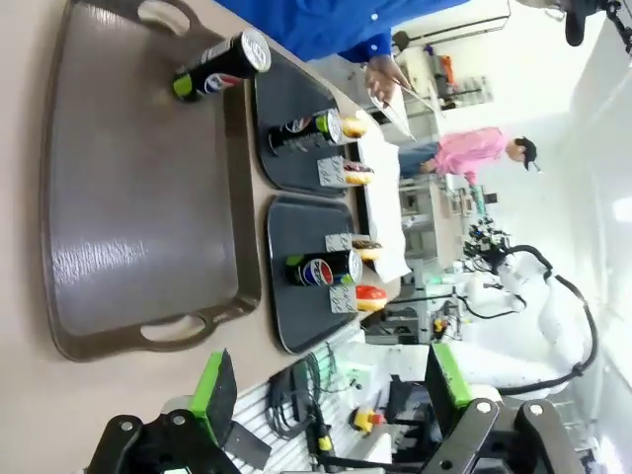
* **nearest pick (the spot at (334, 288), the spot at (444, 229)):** The spot at (334, 288).
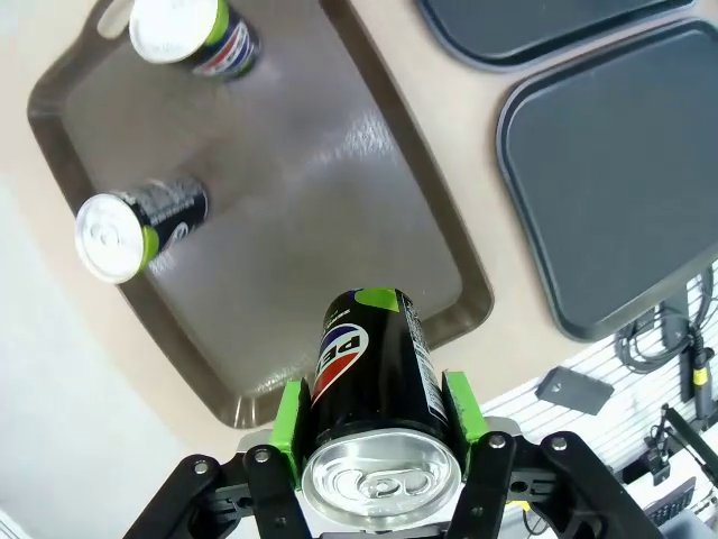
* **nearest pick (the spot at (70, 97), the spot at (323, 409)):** The spot at (323, 409).
